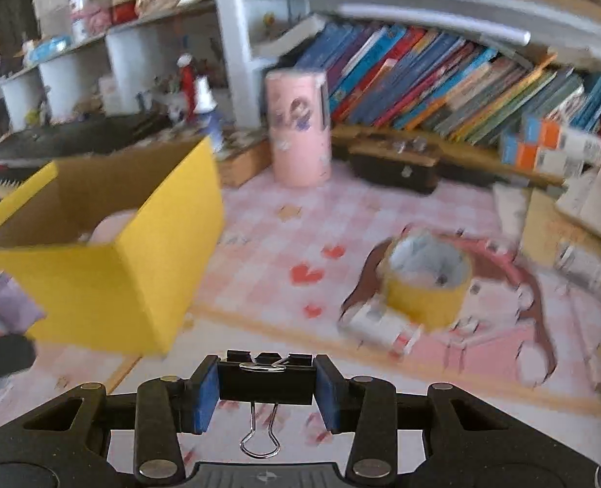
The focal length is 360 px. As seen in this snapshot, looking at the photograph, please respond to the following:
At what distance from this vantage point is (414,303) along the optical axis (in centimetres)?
28.6

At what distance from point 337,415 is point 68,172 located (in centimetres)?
47.8

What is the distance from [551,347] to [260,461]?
10.48 inches

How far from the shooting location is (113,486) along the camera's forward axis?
4.3 cm

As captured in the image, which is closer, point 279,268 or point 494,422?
point 494,422

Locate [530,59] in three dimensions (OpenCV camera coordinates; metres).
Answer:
(0.375, -0.303, 0.442)

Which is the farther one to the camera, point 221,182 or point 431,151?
point 221,182

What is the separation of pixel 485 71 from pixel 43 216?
2.248 feet

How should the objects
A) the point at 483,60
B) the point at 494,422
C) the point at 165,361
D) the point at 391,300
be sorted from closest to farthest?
the point at 494,422, the point at 165,361, the point at 391,300, the point at 483,60

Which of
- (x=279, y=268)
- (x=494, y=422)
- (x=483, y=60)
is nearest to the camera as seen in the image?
(x=494, y=422)

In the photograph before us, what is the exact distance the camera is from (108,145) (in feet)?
2.216

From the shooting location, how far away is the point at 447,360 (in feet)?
0.871

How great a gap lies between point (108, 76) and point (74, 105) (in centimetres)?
28.4

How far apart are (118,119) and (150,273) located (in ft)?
2.283

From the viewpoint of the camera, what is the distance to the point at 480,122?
53.5 cm

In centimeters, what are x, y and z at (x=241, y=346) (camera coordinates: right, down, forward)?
(-4.8, 8.5, 29.0)

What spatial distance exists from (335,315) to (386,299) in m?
0.047

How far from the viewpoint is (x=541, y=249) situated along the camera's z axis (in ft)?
1.212

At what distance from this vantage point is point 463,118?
54.9cm

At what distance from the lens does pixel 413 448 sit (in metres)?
0.202

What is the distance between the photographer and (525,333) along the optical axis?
0.279 m

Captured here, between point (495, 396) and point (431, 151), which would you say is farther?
point (431, 151)

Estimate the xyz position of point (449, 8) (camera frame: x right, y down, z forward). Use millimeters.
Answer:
(275, -424, 511)
